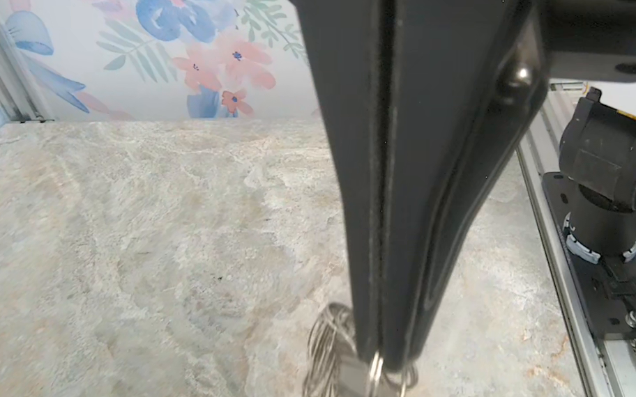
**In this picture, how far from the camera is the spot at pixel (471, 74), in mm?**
The depth is 77 mm.

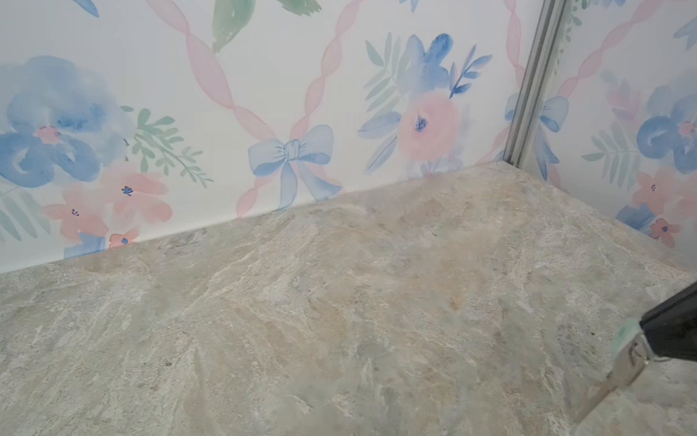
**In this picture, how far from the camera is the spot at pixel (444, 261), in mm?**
The depth is 511 mm.

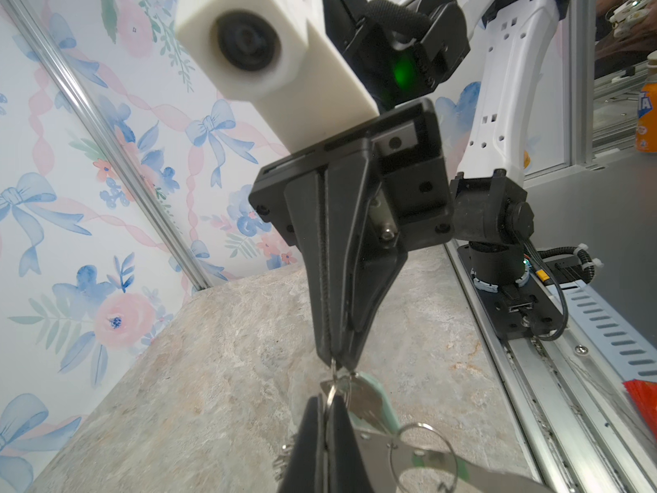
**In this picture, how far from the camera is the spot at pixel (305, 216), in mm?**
The depth is 124 mm.

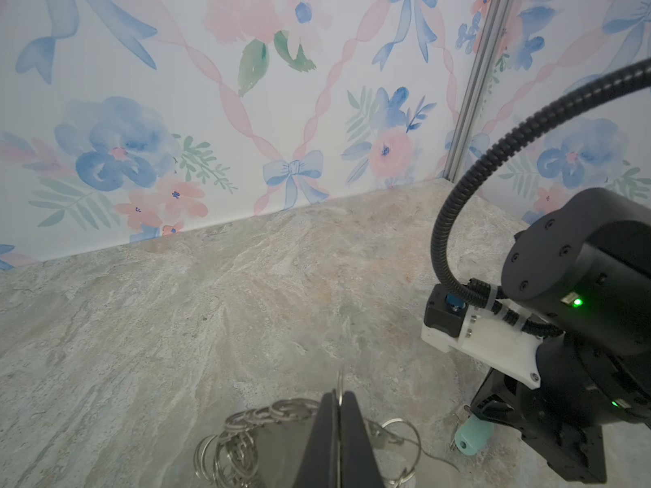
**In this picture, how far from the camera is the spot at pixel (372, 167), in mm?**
The depth is 701 mm.

